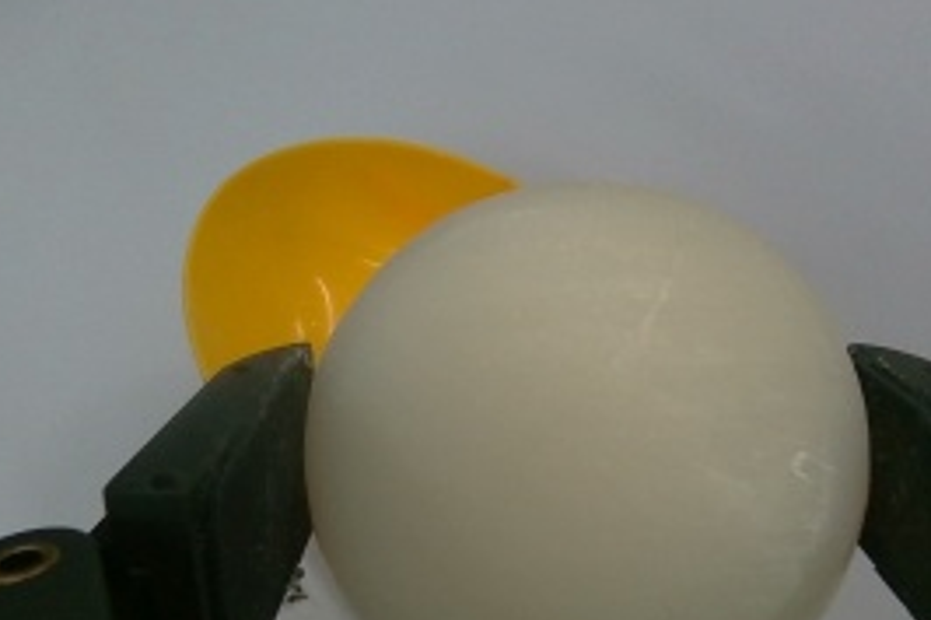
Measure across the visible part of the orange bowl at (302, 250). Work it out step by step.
Real span ≈ 6.3 cm
Opposite edges: (189, 337), (415, 144)
Span in pixels = √((415 − 189)² + (337 − 144)²) = 297 px
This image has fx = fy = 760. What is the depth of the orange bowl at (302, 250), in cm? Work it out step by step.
Depth = focal length × real span ÷ span in pixels = 760 × 6.3 ÷ 297 = 16.1 cm
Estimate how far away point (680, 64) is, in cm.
23.1
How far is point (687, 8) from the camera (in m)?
0.239
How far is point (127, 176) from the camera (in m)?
0.251
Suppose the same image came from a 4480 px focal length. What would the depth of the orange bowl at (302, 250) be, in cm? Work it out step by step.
Depth = focal length × real span ÷ span in pixels = 4480 × 6.3 ÷ 297 = 95.0 cm
